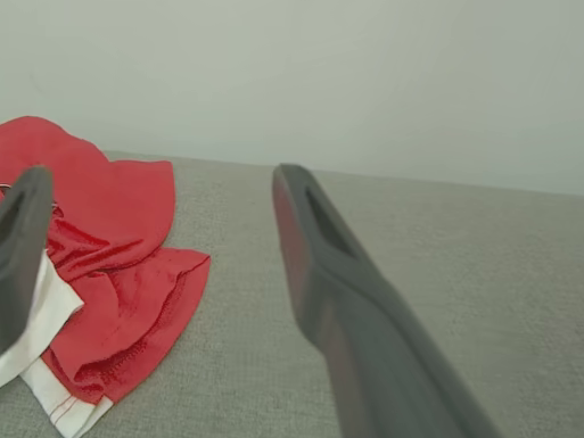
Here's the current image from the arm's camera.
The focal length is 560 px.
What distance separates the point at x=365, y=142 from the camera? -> ~69.4 cm.
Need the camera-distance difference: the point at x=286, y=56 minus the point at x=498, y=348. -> ~30.3 cm.
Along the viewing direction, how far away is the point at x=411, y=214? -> ~46.7 cm.
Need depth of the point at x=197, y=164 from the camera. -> ~52.1 cm.
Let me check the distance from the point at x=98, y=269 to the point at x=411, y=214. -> ~25.3 cm.
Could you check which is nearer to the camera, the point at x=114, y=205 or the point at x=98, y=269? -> The point at x=98, y=269.
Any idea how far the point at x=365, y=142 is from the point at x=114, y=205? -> ~37.3 cm.
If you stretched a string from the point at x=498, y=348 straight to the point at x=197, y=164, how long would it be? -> ~29.4 cm.
